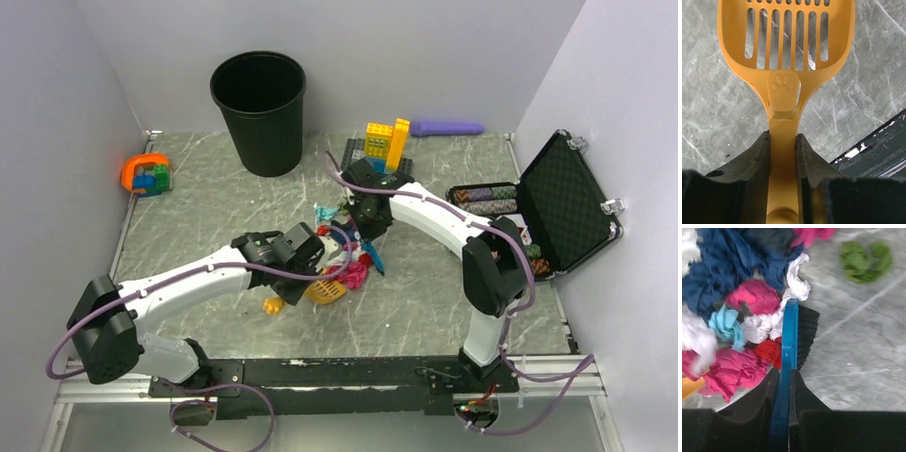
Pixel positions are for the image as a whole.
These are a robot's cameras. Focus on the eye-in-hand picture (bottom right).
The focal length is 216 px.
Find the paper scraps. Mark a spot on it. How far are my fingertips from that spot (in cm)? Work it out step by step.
Where the fingertips would meet: pixel (784, 373), depth ≈ 14.9 cm
Paper scraps: pixel (727, 327), depth ≈ 19.4 cm
Ahead = object depth − fingertip depth = 19.4 − 14.9 = 4.5 cm
Right of the fingertips ≈ -5.3 cm
Down from the fingertips ≈ -3.5 cm
Total distance = √(ahead² + right² + down²) = √(4.5² + (-5.3)² + (-3.5)²) = 7.8 cm
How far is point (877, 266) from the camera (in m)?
0.177
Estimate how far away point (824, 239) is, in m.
0.171
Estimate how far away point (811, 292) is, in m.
0.199
